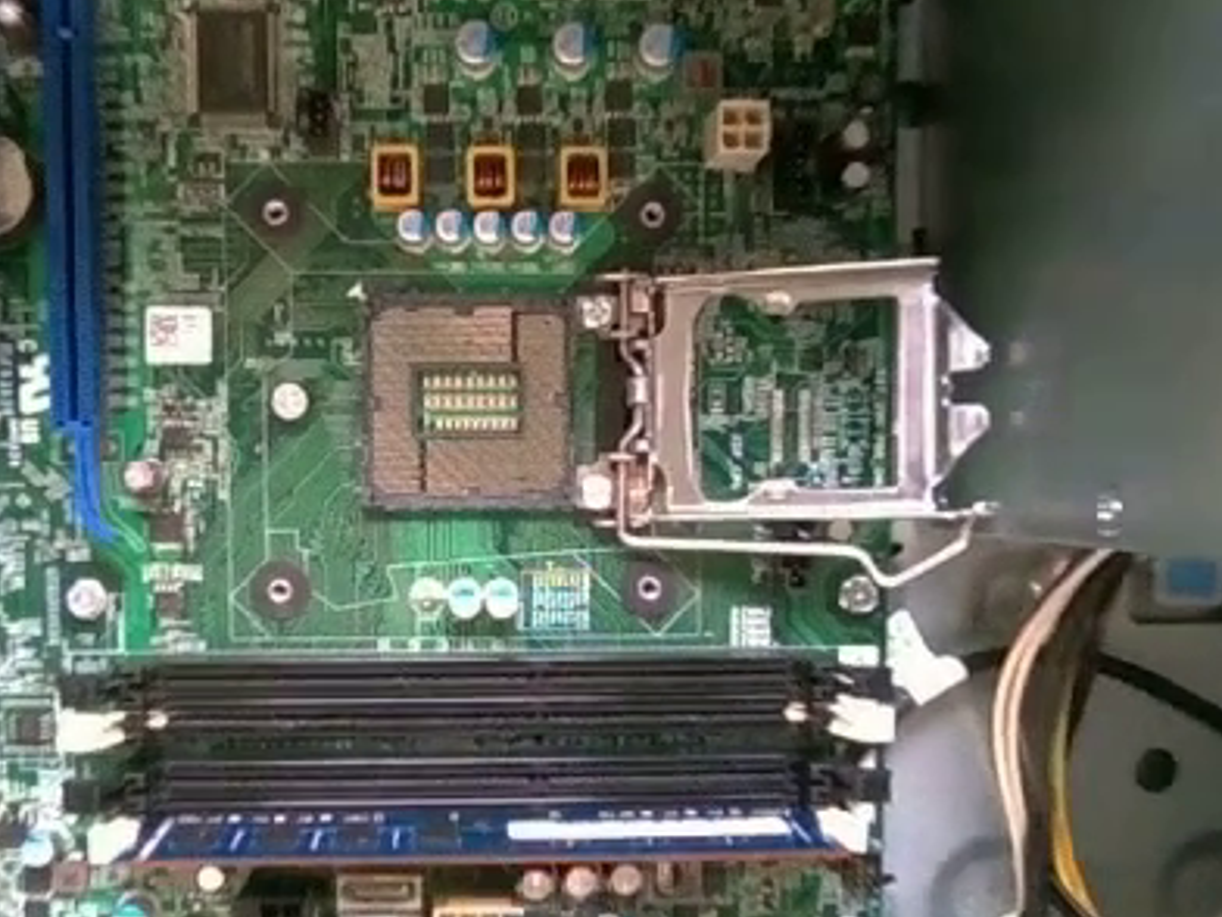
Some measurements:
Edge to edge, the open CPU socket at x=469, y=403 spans four centimetres.
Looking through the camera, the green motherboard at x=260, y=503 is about twenty-five centimetres away.
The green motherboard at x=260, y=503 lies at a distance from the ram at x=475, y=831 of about eight centimetres.
